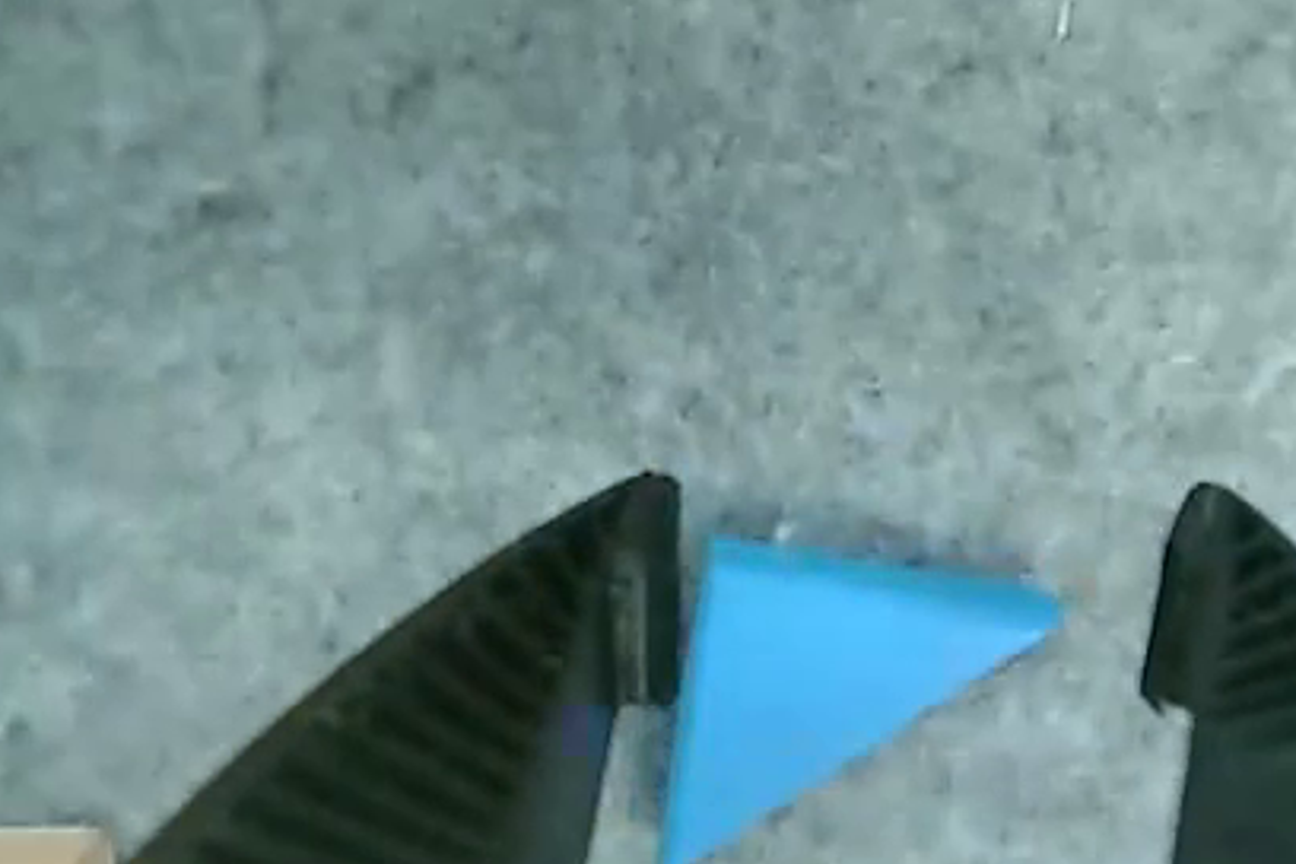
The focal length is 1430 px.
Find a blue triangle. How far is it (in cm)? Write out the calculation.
Position in the image: (821, 671)
Endpoints: (733, 536), (870, 750)
Size in the image = sqrt((870 - 733)^2 + (750 - 536)^2) = 254 px
True size ≈ 2.4 cm
Distance from the camera = focal length * true size / size in the image = 1430 * 2.4 / 254 = 13.5 cm
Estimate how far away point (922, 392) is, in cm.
14.0
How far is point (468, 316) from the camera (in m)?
0.140
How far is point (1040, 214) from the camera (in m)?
0.138
